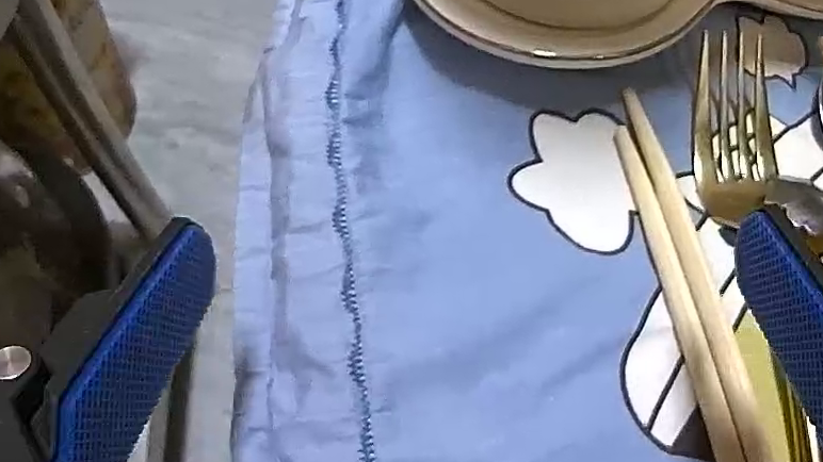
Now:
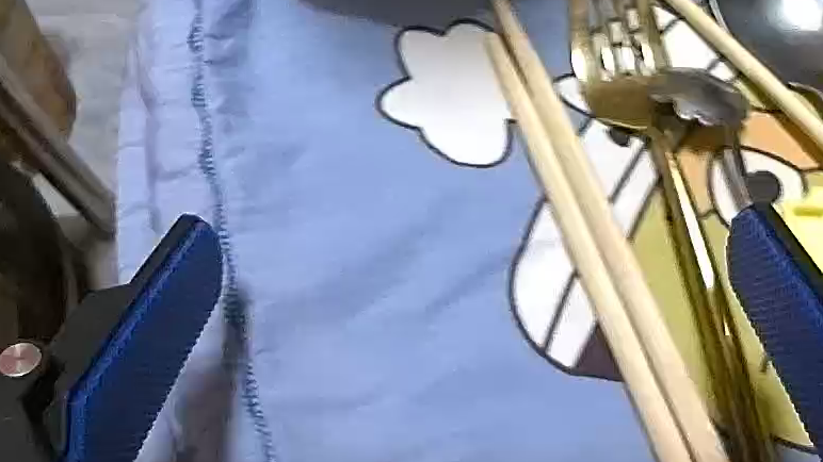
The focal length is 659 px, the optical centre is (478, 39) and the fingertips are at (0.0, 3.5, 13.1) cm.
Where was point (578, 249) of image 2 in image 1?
[687, 337]
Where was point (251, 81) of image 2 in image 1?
[385, 145]
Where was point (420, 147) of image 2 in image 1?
[548, 229]
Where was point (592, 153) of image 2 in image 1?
[707, 249]
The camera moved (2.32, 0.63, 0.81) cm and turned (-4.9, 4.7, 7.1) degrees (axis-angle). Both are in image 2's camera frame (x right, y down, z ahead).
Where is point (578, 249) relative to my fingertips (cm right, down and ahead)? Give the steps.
Match in image 1: (687, 337)
Lens distortion: too large to triangulate
Depth ~ 14.1 cm
Right of the camera ~ 2.2 cm
Down from the camera ~ 4.7 cm
From the fingertips = (right, down, depth) - fingertips = (2.2, 4.7, 14.1) - (0.0, 3.5, 13.1) = (2.2, 1.2, 1.0) cm
Between the fingers? maybe
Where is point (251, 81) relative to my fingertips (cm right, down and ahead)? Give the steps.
Match in image 1: (385, 145)
Lens distortion: too large to triangulate
Depth ~ 16.6 cm
Right of the camera ~ -6.0 cm
Down from the camera ~ 1.1 cm
From the fingertips = (right, down, depth) - fingertips = (-6.0, 1.1, 16.6) - (0.0, 3.5, 13.1) = (-6.0, -2.4, 3.5) cm
Between the fingers? no
